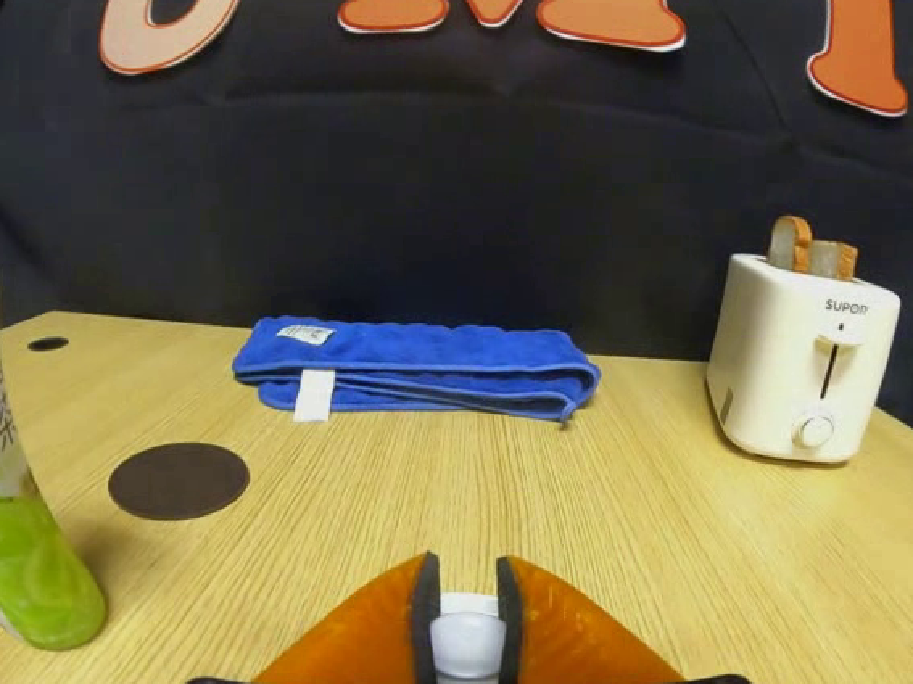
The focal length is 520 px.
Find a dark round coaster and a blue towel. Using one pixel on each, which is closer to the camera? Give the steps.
Dark round coaster: pixel (181, 480), depth ≈ 30.2 cm
Blue towel: pixel (411, 367), depth ≈ 50.0 cm
Depths: 30.2 < 50.0
Closer: dark round coaster
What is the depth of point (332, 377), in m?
0.485
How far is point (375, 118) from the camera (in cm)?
53.9
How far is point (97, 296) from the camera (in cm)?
63.9
